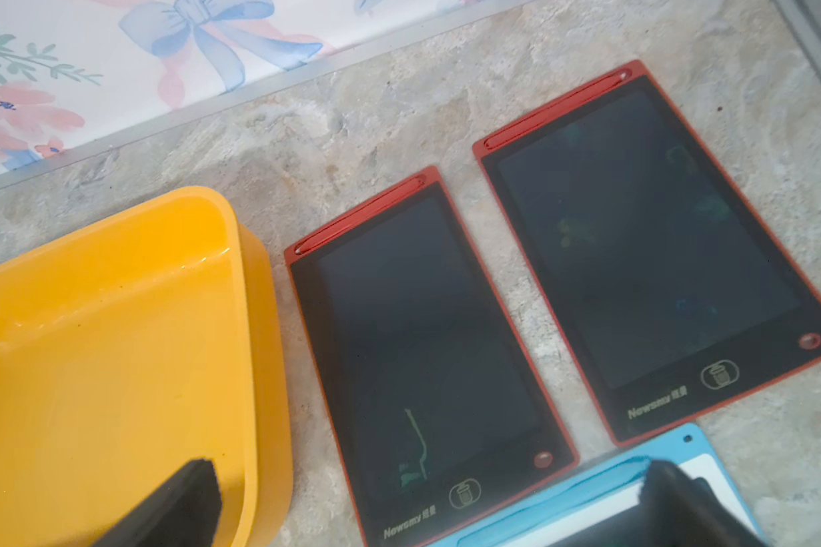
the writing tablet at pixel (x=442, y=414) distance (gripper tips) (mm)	210
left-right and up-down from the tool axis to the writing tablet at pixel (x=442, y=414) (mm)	2 to the right, 145 down
